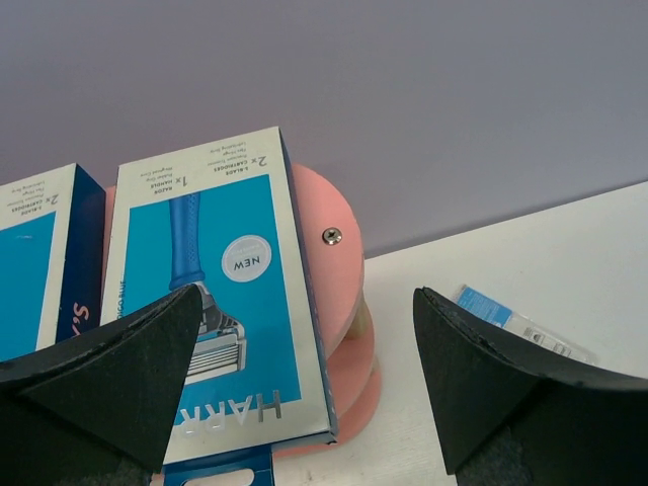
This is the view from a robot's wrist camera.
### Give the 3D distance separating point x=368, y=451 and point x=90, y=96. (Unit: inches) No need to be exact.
20

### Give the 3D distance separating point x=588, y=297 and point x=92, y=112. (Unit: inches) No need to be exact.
25

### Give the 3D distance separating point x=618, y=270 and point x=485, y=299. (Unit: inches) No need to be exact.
8

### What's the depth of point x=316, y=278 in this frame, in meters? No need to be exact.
0.24

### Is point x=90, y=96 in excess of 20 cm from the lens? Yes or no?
yes

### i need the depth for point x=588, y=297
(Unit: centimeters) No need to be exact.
56

